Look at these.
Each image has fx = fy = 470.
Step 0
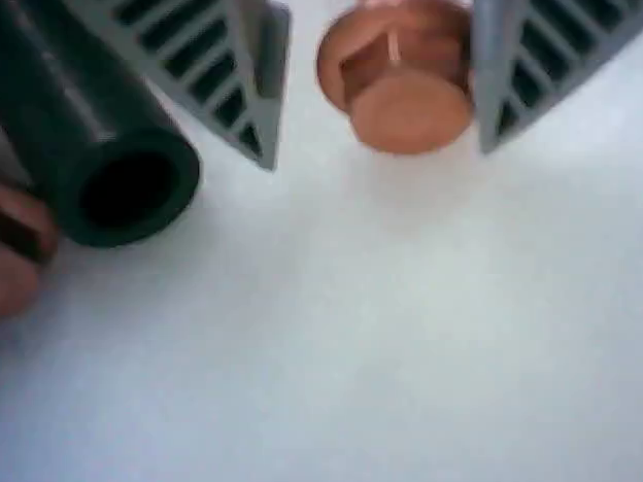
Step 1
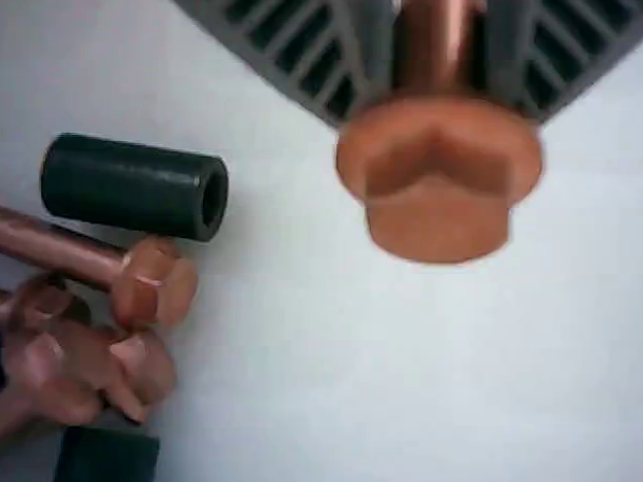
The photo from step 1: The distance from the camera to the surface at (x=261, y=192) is 203 millimetres.
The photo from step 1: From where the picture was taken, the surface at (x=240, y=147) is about 195 millimetres away.
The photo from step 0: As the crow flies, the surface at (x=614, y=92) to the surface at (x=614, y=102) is 3 millimetres.
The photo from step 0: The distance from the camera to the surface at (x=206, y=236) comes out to 131 millimetres.
